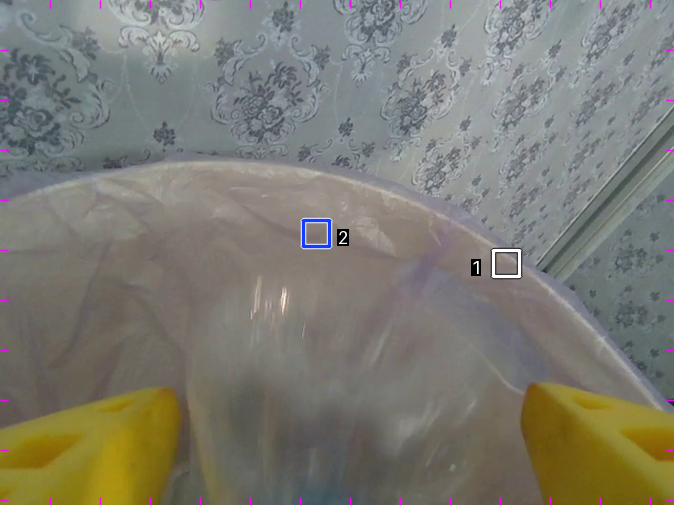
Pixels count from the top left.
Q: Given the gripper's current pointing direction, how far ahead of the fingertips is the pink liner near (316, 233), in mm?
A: 121
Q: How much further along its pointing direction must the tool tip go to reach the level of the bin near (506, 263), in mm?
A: 96
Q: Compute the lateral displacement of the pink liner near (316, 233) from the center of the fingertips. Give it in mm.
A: 15 to the left
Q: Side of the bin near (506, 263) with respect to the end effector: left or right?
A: right
